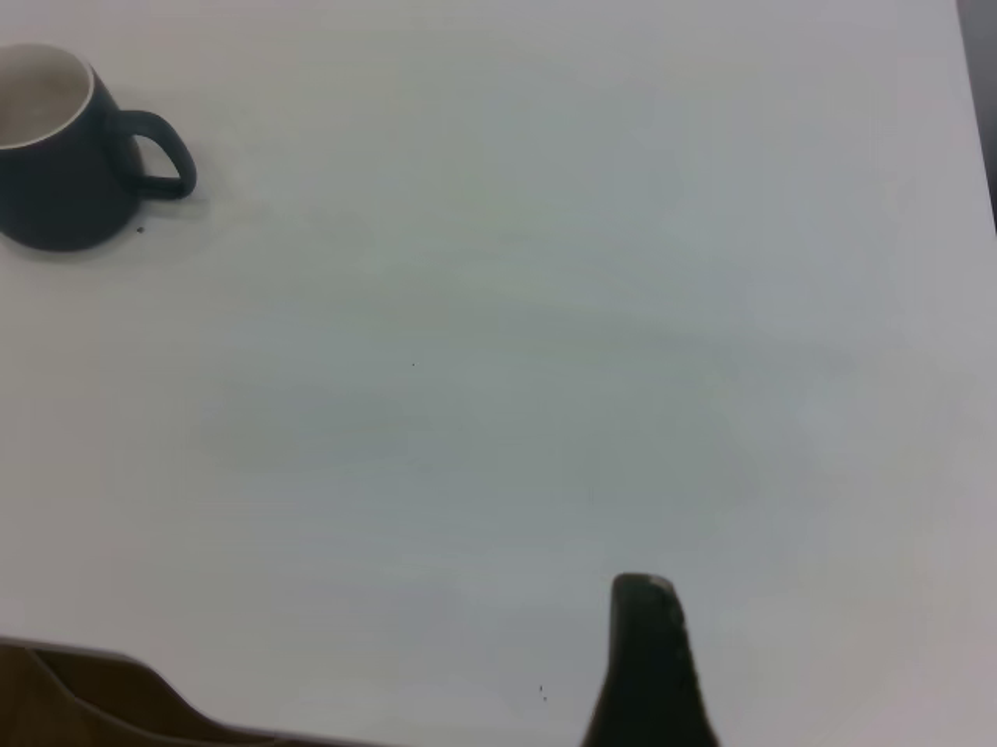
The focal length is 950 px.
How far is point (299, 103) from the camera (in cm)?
62.6
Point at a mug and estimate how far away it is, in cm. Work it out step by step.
Position in the image: (73, 182)
Opposite edges: (98, 77), (98, 243)
Size in pixels = 243 - 77 = 166 px
Physical size ≈ 9.7 cm
Depth = focal length * physical size / size in pixels = 950 * 9.7 / 166 = 55.5 cm
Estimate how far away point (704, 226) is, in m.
0.582
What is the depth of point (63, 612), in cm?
46.1
